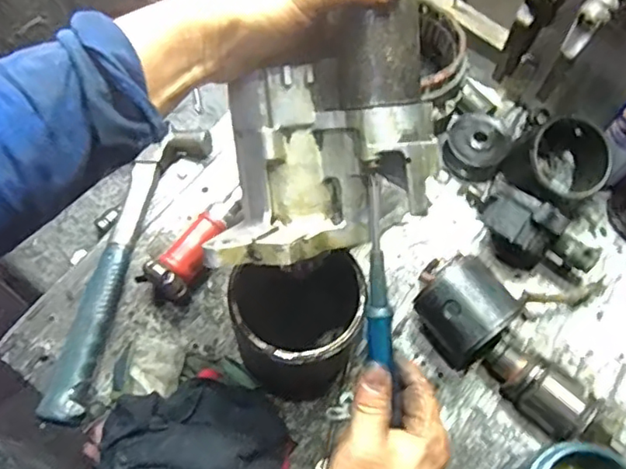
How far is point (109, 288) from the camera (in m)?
0.575
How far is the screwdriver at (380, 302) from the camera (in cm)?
40.9
